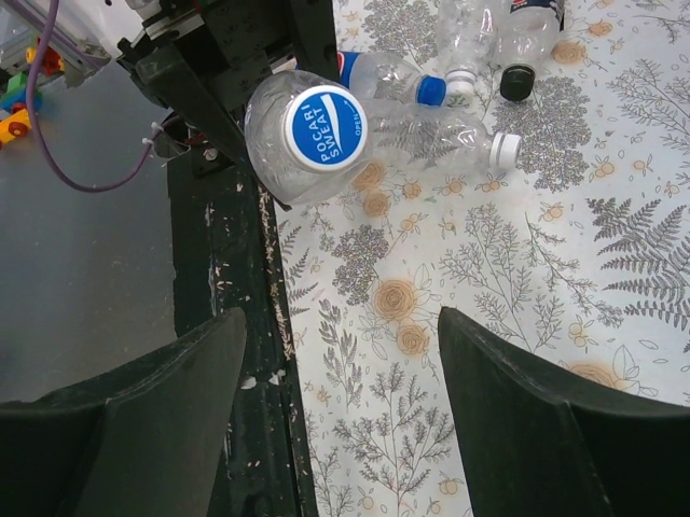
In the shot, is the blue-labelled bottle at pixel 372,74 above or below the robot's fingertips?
above
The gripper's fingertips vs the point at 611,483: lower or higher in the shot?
higher
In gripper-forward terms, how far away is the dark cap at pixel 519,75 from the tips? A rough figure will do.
approx. 31 cm
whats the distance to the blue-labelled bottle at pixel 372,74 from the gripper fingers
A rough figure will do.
approx. 36 cm
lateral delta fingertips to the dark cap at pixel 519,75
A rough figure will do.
right by 16 cm
